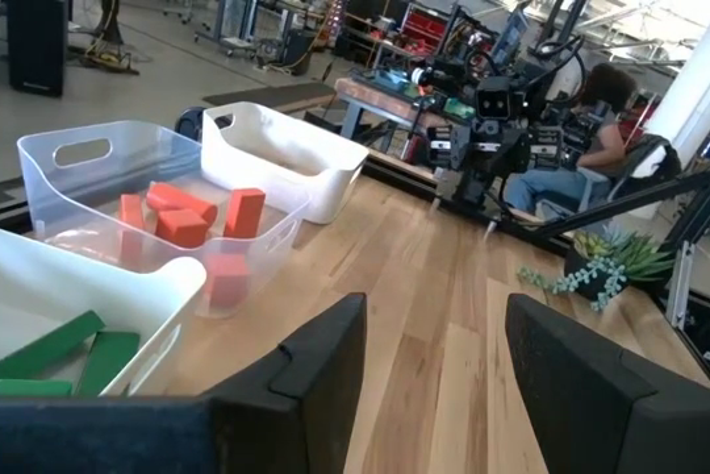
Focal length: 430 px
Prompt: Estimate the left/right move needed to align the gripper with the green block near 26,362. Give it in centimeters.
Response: Probably 21.6 centimeters to the left.

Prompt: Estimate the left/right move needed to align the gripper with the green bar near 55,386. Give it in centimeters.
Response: Probably 18.8 centimeters to the left.

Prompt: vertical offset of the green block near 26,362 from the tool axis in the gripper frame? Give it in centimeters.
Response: Go 8.5 centimeters down.

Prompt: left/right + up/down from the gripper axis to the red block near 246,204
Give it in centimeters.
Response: Move the gripper 16.2 centimeters to the left and 5.0 centimeters down.

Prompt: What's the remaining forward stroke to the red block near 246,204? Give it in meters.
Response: I'd say 0.294 meters.

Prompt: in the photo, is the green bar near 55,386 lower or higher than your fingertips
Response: The green bar near 55,386 is lower in the photo.

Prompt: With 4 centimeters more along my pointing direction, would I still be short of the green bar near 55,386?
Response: Yes

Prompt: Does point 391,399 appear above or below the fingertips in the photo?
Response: In the photo, point 391,399 is below the fingertips.

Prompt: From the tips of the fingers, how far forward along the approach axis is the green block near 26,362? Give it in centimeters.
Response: 9.5 centimeters along the approach axis.

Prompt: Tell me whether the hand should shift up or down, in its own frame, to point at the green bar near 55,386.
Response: In the gripper's frame, the vertical direction toward the green bar near 55,386 is down.

